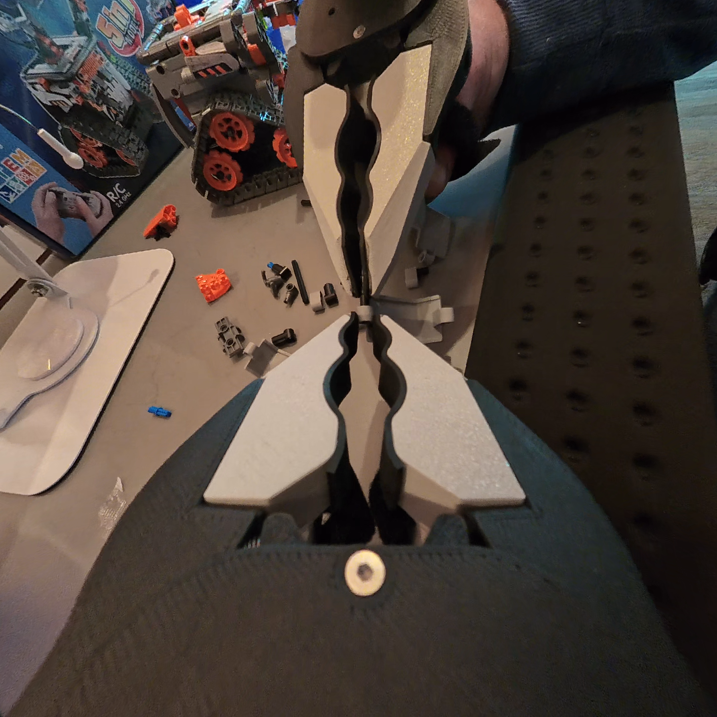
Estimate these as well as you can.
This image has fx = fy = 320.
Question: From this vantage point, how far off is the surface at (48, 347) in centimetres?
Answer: 29.0 cm.

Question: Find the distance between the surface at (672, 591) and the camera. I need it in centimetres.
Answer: 10.6 cm.

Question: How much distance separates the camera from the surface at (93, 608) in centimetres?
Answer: 5.1 cm.

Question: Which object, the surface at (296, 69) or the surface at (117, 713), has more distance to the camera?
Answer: The surface at (296, 69).

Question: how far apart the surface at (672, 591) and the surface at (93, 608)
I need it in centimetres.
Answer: 15.9 cm.

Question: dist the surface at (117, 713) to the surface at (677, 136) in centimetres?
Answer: 32.1 cm.

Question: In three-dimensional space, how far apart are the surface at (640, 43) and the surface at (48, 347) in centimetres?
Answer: 48.1 cm.

